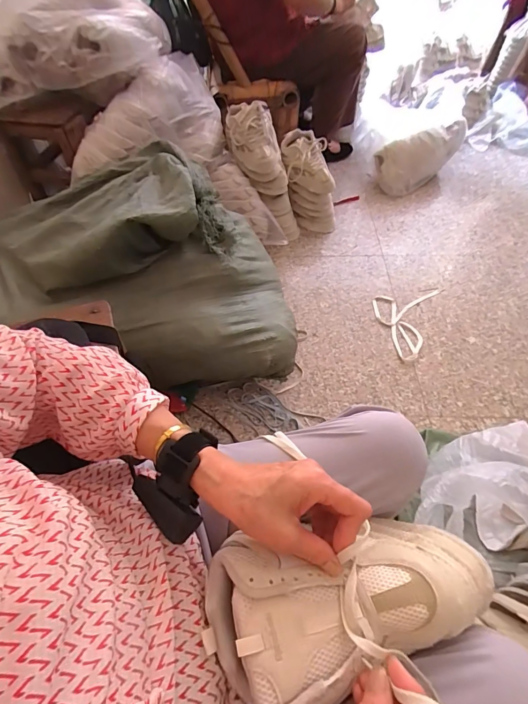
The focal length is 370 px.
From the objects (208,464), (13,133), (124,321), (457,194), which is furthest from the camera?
(457,194)

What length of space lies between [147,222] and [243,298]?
0.284 m

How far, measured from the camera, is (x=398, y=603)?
306 millimetres

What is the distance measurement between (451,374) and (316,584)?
33.92 inches

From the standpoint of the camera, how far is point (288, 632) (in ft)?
0.938

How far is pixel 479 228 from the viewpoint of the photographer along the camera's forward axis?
4.542 ft

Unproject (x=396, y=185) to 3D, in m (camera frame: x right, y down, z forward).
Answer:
(0.510, -0.645, 1.488)

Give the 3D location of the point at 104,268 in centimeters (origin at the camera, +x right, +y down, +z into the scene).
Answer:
(-31.7, -16.4, 71.0)

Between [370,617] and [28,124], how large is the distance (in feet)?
3.882

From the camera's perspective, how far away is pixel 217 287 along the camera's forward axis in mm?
816

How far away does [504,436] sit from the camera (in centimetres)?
74.7

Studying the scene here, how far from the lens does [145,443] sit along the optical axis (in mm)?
324

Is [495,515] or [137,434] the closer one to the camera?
[137,434]

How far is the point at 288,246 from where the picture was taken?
1.290 m

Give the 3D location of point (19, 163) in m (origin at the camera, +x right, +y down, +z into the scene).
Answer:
(-0.690, -0.531, 1.001)

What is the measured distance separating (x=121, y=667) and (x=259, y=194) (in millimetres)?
1206

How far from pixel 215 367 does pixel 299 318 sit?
1.270 ft

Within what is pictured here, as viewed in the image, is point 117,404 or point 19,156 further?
point 19,156

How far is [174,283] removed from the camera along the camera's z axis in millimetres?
783

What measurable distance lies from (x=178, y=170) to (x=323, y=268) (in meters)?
0.683

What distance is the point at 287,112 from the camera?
4.459 feet

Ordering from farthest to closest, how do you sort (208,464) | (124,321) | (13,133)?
(13,133)
(124,321)
(208,464)

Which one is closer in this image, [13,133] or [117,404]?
[117,404]
